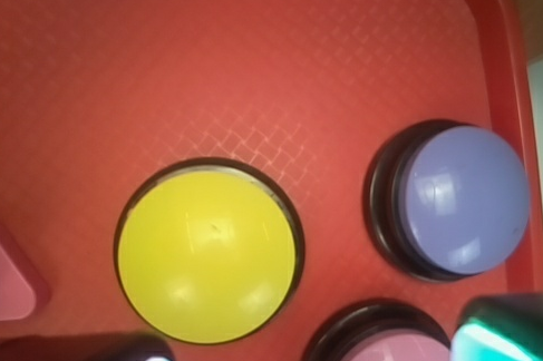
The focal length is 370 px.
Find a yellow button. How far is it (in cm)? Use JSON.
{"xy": [209, 256], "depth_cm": 14.3}
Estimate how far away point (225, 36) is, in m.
0.178
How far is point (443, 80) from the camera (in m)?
0.203
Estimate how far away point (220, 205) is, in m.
0.145
